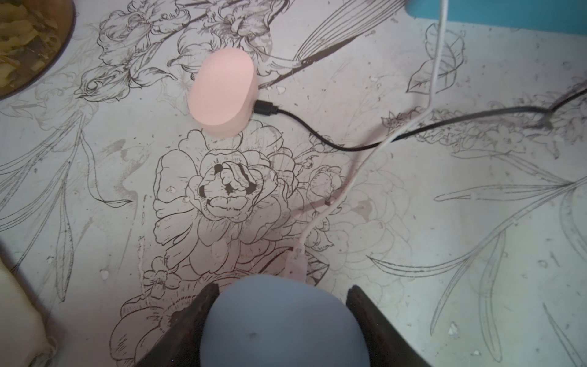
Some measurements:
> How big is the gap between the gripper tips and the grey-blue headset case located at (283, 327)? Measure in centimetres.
2.7cm
